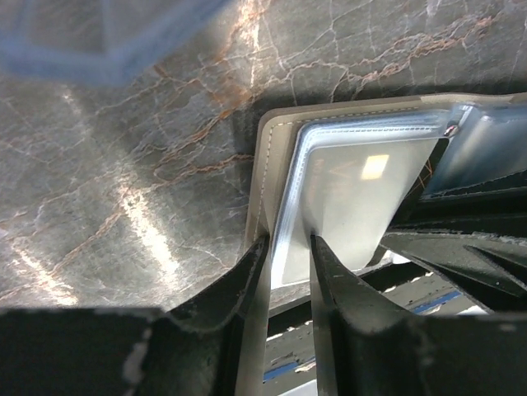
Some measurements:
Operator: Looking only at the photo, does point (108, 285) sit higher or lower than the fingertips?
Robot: lower
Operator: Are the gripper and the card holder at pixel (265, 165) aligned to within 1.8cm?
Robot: no
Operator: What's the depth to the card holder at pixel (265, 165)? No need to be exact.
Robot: 12cm
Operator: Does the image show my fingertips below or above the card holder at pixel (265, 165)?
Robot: below
